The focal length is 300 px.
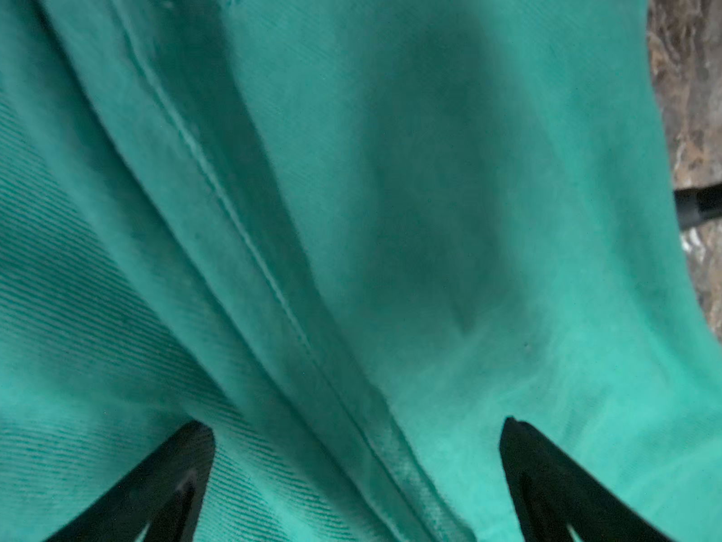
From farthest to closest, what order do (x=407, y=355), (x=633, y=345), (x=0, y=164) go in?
(x=633, y=345) → (x=407, y=355) → (x=0, y=164)

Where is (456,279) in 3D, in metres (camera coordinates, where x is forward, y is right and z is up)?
(0.113, 0.035, -0.003)

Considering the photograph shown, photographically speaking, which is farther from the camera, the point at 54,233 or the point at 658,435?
the point at 658,435

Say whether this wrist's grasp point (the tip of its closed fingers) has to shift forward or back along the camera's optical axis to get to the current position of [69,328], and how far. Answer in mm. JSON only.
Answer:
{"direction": "back", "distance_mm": 19}

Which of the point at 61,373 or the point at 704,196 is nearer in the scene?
the point at 61,373

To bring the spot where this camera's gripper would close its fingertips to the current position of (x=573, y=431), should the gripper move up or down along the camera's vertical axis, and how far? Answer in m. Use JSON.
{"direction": "down", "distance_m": 0.021}

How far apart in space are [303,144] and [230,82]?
0.080 feet

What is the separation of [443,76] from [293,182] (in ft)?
0.20

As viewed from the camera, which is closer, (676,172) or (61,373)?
(61,373)

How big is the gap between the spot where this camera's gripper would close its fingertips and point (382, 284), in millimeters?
46

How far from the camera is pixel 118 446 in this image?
3.46 inches

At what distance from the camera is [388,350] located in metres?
0.11

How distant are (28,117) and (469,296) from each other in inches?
5.31

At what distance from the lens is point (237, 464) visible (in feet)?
0.32

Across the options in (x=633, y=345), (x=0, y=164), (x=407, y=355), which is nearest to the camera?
(x=0, y=164)

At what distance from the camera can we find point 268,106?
0.283 feet

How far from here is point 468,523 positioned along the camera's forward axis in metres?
0.14

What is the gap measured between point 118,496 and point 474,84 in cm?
14.6

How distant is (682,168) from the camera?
6.01 inches

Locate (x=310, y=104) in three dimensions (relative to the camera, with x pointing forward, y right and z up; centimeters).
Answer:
(8.9, -1.5, 4.6)

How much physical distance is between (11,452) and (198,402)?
46 millimetres

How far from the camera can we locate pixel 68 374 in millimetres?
79

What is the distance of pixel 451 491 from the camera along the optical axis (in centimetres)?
13.2

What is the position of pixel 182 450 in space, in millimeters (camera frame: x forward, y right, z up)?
(87, -51, -48)

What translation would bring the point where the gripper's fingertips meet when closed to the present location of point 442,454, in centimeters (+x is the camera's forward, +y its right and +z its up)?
(3.0, 3.5, -2.2)

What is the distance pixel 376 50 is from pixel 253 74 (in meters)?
0.04

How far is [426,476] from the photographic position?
0.13 metres
